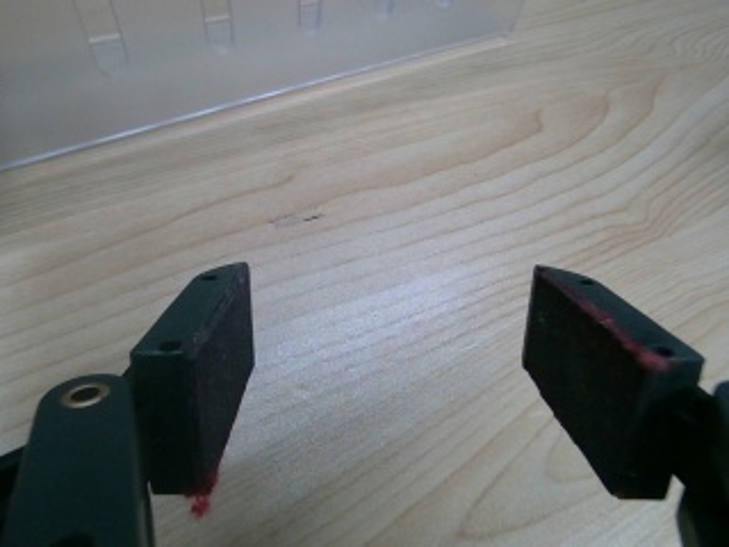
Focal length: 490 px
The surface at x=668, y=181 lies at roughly 9.1 in from the camera.
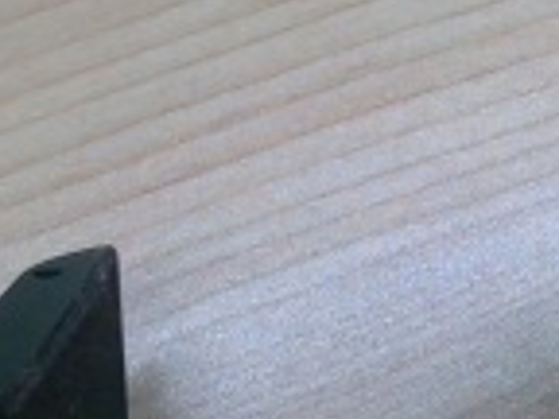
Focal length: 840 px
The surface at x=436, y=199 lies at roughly 4.8 in from the camera.
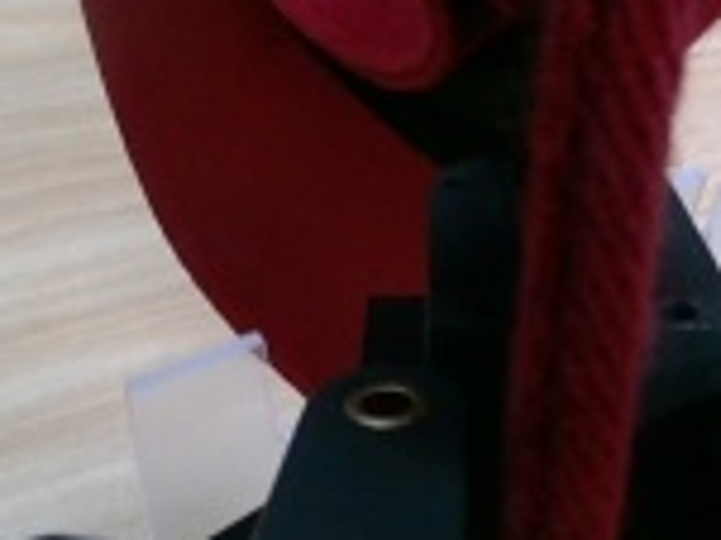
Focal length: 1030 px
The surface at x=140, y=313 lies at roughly 11.3 in from the camera.
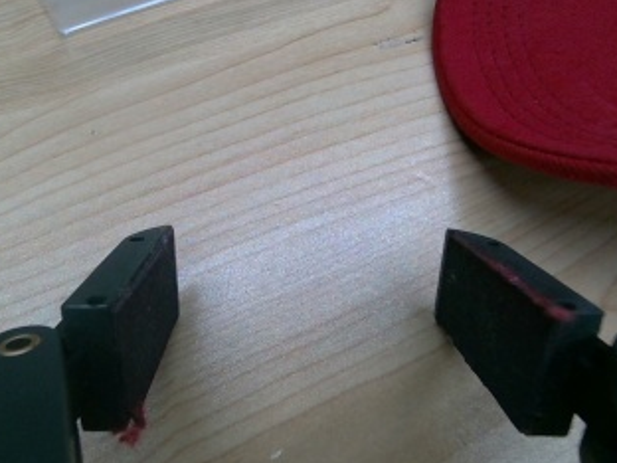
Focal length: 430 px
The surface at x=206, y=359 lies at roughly 3.9 in from the camera.
